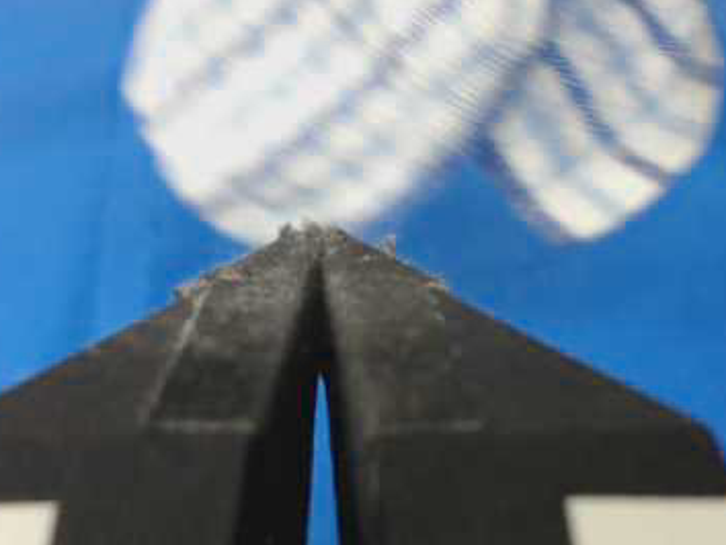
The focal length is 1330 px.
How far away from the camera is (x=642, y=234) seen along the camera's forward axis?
547 mm

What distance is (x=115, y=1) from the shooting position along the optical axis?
647 mm

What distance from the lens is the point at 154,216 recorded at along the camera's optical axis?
1.755 feet

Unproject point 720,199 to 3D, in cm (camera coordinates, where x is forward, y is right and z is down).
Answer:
(56.5, 15.0, -3.1)

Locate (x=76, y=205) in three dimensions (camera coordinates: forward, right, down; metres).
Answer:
(0.536, -0.116, -0.027)

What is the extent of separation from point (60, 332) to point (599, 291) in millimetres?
206

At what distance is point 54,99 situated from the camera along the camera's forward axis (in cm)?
58.7

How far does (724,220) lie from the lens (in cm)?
55.6

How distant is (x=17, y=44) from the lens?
0.616m

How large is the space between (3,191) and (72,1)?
0.145m

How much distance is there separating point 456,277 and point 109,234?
138 mm

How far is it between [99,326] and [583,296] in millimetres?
185

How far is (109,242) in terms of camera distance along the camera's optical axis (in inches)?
20.52

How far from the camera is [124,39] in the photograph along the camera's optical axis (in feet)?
2.046

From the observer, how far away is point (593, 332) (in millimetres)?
504

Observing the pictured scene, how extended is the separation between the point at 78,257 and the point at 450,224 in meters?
0.149

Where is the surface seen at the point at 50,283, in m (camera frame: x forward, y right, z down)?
(0.503, -0.119, 0.004)
